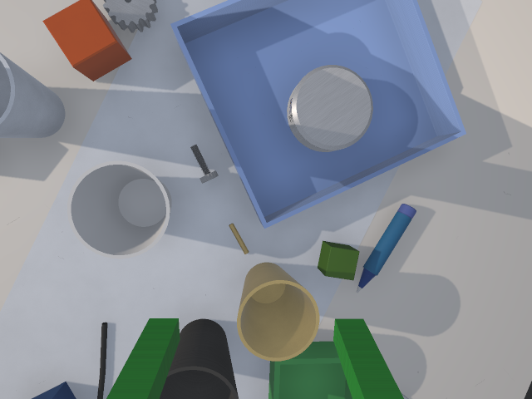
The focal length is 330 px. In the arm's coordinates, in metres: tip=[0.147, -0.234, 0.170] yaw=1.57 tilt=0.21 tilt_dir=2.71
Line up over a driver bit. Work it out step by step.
Driver bit: pixel (238, 238)
Where the gripper would land: (240, 234)
Error right in the picture ≈ -0.001 m
Error up in the picture ≈ -0.005 m
Picture right, in the arm's axes = (cos(yaw), sin(yaw)) = (cos(1.57), sin(1.57)) = (0.001, 1.000)
Picture up, in the arm's axes = (-sin(yaw), cos(yaw)) = (-1.000, 0.001)
Move = error right · picture right + error up · picture up = -0.001 · (0.001, 1.000) + (-0.005) · (-1.000, 0.001) = (0.005, -0.001) m
Target = tip + move = (0.147, -0.234) + (0.005, -0.001) = (0.152, -0.235) m
Distance to move = √(0.005² + (-0.001)²) = 0.005 m
Already lined up (within 0.02 m)? 0.005 < 0.02, so yes
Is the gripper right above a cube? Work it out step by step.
Cube: pixel (337, 260)
Where the gripper would land: (240, 234)
Error right in the picture ≈ 0.102 m
Error up in the picture ≈ -0.024 m
Picture right, in the arm's axes = (cos(yaw), sin(yaw)) = (cos(1.57), sin(1.57)) = (0.001, 1.000)
Picture up, in the arm's axes = (-sin(yaw), cos(yaw)) = (-1.000, 0.001)
Move = error right · picture right + error up · picture up = 0.102 · (0.001, 1.000) + (-0.024) · (-1.000, 0.001) = (0.024, 0.102) m
Target = tip + move = (0.147, -0.234) + (0.024, 0.102) = (0.171, -0.132) m
Distance to move = √(0.024² + 0.102²) = 0.105 m
Lined up (within 0.02 m)? 0.105 ≥ 0.02, so no
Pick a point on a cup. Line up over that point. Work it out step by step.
Cup: pixel (276, 314)
Where the gripper would land: (240, 234)
Error right in the picture ≈ 0.038 m
Error up in the picture ≈ -0.081 m
Picture right, in the arm's axes = (cos(yaw), sin(yaw)) = (cos(1.57), sin(1.57)) = (0.001, 1.000)
Picture up, in the arm's axes = (-sin(yaw), cos(yaw)) = (-1.000, 0.001)
Move = error right · picture right + error up · picture up = 0.038 · (0.001, 1.000) + (-0.081) · (-1.000, 0.001) = (0.081, 0.038) m
Target = tip + move = (0.147, -0.234) + (0.081, 0.038) = (0.228, -0.196) m
Distance to move = √(0.081² + 0.038²) = 0.089 m
Already lined up (within 0.02 m)? 0.089 ≥ 0.02, so no
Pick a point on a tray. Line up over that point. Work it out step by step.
Tray: pixel (266, 71)
Where the gripper would land: (240, 234)
Error right in the picture ≈ 0.027 m
Error up in the picture ≈ 0.176 m
Picture right, in the arm's axes = (cos(yaw), sin(yaw)) = (cos(1.57), sin(1.57)) = (0.001, 1.000)
Picture up, in the arm's axes = (-sin(yaw), cos(yaw)) = (-1.000, 0.001)
Move = error right · picture right + error up · picture up = 0.027 · (0.001, 1.000) + 0.176 · (-1.000, 0.001) = (-0.176, 0.027) m
Target = tip + move = (0.147, -0.234) + (-0.176, 0.027) = (-0.029, -0.207) m
Distance to move = √((-0.176)² + 0.027²) = 0.178 m
Already lined up (within 0.02 m)? 0.178 ≥ 0.02, so no
